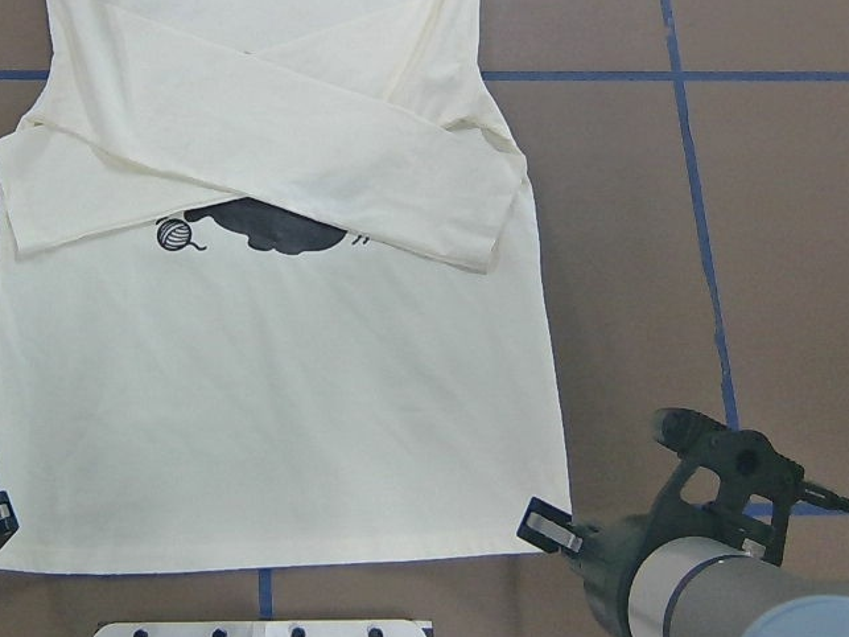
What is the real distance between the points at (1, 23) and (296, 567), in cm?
58.3
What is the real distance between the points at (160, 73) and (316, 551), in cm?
45.5
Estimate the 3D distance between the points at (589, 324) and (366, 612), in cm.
30.9
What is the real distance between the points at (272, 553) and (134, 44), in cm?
48.3
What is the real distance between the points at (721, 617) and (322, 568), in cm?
39.3
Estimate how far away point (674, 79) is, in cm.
90.1
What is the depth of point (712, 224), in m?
0.85
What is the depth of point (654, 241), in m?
0.85
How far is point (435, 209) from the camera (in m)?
0.85
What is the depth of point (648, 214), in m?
0.85
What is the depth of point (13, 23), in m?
0.93
